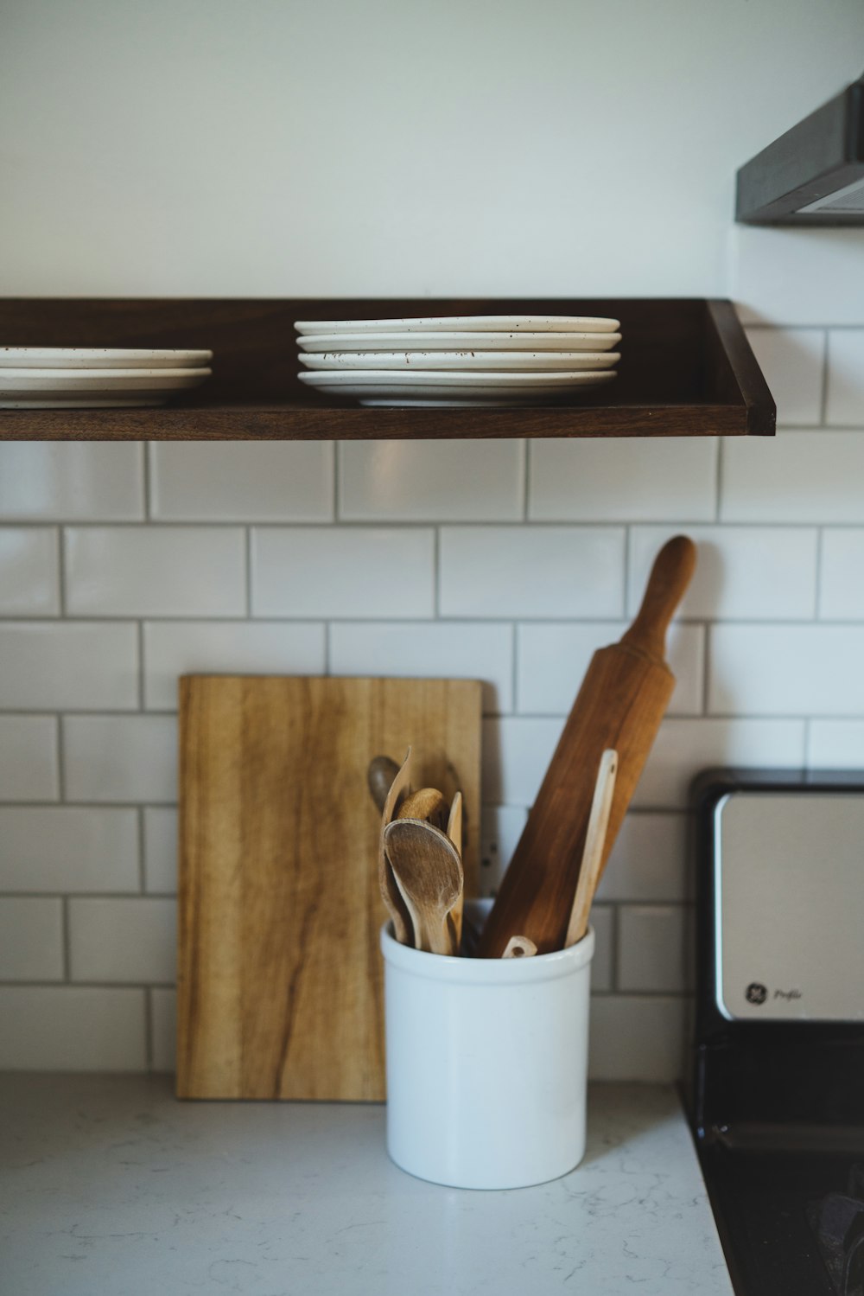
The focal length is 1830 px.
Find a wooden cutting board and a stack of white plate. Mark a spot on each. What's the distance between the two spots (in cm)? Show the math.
Wooden cutting board: at (297, 874), depth ≈ 161.0 cm
Stack of white plate: at (457, 356), depth ≈ 131.4 cm
Gap in the image plane ≈ 43.1 cm
Depth gap = 161.0 − 131.4 = 29.6 cm
Total distance = √(gap in the image plane² + depth gap²) = √(43.1² + 29.6²) = 52.3 cm
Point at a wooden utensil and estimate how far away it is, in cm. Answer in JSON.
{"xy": [575, 761], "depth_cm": 152.4}
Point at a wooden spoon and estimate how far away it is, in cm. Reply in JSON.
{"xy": [592, 848], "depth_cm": 144.6}
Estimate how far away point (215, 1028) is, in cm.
161.7
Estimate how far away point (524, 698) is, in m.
1.617
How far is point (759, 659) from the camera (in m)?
1.609
